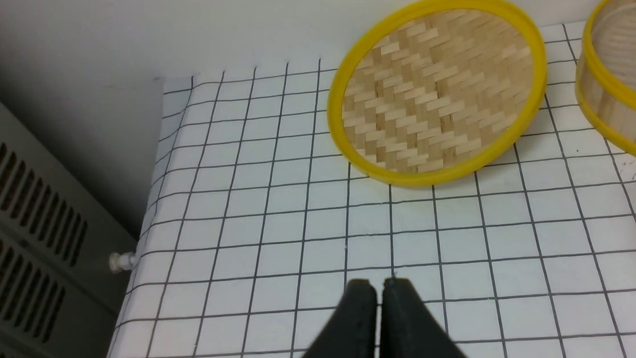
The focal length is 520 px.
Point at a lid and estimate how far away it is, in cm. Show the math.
Position in the image: (437, 89)
Edges: (339, 149), (537, 29)
Apparent size = sqrt((537 - 339)^2 + (149 - 29)^2) = 232 px
True size ≈ 26.0 cm
Depth = focal length * true size / apparent size = 520 * 26.0 / 232 = 58.3 cm
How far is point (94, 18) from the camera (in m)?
0.680
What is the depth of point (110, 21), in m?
0.686
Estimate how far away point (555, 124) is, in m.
0.600
